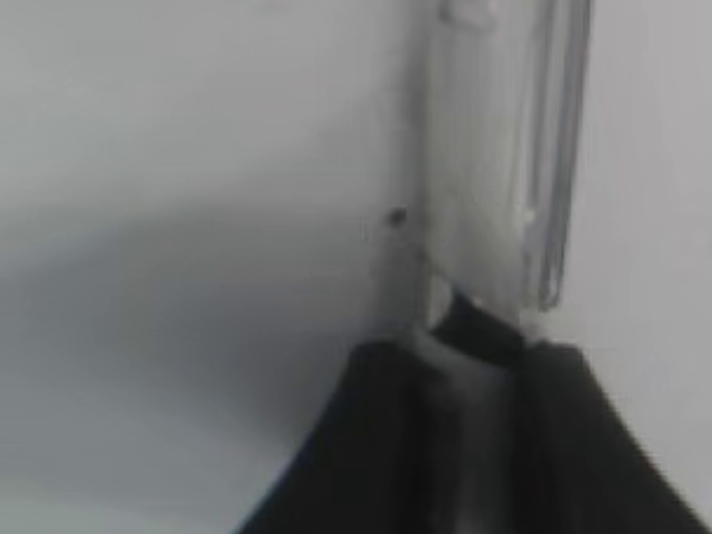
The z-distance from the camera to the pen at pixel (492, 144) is 10.8 cm.
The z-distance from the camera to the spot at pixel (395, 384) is 11.0 cm.
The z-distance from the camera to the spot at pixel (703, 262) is 12.2 cm.
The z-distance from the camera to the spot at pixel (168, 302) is 11.9 cm.
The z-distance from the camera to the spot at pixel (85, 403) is 12.2 cm.
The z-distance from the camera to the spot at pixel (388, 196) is 11.6 cm.
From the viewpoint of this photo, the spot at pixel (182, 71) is 11.0 cm away.
